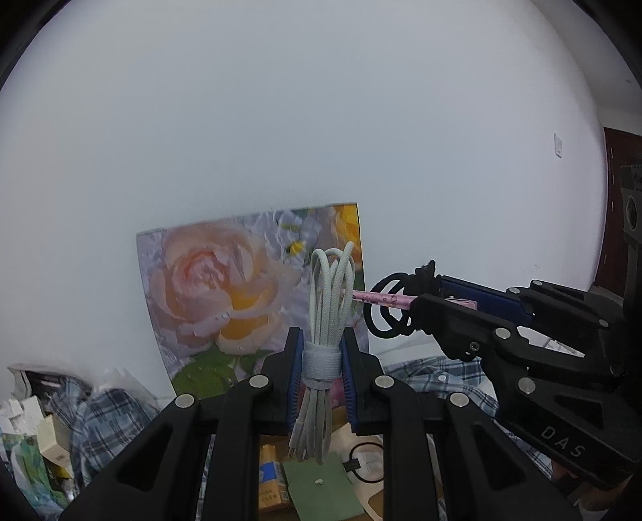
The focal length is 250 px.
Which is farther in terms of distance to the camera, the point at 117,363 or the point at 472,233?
the point at 472,233

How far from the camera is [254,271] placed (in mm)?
292

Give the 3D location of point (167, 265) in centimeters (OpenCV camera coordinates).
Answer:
(-19.0, -0.5, 26.4)

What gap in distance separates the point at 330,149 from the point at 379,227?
0.456 feet

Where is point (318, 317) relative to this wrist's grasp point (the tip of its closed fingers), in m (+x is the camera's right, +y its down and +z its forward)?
(-0.001, -0.014, -0.024)

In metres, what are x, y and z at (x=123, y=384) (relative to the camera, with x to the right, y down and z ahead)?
(-0.325, 0.190, 0.276)

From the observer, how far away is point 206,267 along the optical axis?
277mm

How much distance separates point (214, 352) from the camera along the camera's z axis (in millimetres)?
288

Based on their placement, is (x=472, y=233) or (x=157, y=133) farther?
(x=472, y=233)

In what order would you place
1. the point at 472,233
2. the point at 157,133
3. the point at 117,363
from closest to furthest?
the point at 157,133 → the point at 117,363 → the point at 472,233

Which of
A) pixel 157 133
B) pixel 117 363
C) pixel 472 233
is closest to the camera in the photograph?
pixel 157 133

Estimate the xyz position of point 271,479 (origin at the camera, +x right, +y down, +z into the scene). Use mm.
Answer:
(-54, 229, 194)

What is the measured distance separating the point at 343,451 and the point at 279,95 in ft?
1.511

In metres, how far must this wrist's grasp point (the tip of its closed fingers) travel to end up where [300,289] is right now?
0.180

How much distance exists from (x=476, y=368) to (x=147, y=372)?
1.843 ft

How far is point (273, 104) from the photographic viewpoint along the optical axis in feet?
0.863

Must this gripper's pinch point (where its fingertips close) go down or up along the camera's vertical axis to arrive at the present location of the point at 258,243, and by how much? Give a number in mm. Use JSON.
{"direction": "up", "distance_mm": 67}

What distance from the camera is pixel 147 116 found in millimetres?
212

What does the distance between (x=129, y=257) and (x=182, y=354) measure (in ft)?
0.493

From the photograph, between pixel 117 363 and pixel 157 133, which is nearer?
pixel 157 133

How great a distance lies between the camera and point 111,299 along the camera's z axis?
0.263 meters

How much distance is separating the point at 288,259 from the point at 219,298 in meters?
0.099

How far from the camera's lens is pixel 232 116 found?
9.94 inches

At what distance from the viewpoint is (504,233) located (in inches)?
19.37

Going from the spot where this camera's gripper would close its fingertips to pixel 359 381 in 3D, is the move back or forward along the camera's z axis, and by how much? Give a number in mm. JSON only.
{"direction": "back", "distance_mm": 53}

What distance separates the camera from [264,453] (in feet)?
0.747

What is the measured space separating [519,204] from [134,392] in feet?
3.107
